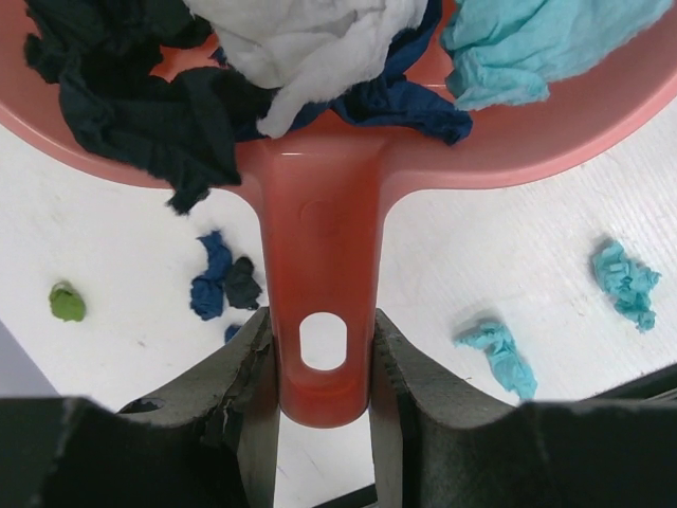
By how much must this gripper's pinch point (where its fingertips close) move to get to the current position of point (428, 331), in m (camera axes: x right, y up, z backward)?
(0.084, -0.048, -0.257)

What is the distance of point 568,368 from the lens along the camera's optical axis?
382 mm

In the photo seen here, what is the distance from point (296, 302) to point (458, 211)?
282 mm

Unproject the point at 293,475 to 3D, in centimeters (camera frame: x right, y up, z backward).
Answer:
(-4.9, -24.1, -49.4)

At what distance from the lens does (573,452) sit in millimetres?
31

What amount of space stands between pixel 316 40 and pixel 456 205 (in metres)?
0.309

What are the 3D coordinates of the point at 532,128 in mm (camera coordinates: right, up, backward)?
(42, 27, -100)

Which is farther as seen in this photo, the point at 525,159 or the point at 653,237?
the point at 653,237

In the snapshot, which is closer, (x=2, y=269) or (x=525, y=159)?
(x=525, y=159)

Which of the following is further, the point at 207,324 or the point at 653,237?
the point at 207,324

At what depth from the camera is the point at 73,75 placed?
0.074m

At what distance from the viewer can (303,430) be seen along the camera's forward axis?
0.475 metres

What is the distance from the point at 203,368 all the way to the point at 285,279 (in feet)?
0.095

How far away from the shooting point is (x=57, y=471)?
0.030 metres

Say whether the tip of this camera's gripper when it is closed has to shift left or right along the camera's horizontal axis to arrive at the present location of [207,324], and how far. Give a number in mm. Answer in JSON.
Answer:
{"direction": "left", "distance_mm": 130}

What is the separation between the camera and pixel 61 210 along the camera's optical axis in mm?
477

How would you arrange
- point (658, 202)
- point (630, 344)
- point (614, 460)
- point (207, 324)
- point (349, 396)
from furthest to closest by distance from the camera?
point (207, 324) > point (630, 344) > point (658, 202) > point (349, 396) > point (614, 460)

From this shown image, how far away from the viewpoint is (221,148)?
3.11 inches

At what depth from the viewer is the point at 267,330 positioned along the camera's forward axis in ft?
0.379

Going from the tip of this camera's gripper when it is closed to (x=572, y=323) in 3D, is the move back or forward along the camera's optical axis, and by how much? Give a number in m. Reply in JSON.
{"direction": "forward", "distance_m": 0.222}

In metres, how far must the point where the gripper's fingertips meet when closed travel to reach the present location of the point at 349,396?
0.033

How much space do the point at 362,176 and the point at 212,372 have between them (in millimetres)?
50

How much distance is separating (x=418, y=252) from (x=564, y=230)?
11.3 centimetres

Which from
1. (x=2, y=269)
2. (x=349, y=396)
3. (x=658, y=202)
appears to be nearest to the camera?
(x=349, y=396)

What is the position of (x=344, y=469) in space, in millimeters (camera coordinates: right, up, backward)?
(6, -224, -474)

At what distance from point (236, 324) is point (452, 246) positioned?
0.734ft

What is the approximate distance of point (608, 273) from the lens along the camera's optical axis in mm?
337
